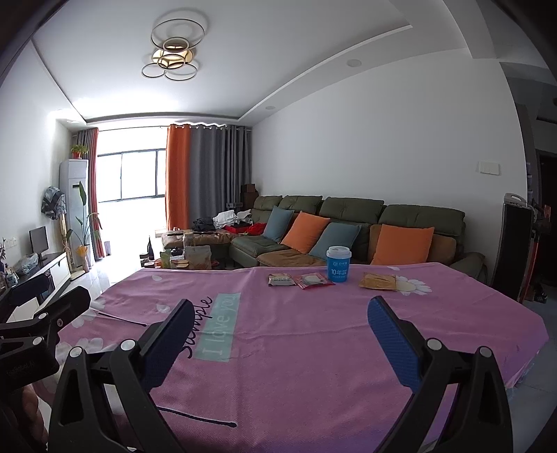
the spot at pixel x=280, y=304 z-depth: 38.7 centimeters
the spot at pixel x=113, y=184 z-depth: 332.8 centimeters
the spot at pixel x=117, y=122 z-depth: 239.9 centimeters
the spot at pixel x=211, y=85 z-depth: 216.2 centimeters
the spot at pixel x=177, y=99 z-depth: 236.1 centimeters
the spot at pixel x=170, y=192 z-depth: 338.7 centimeters
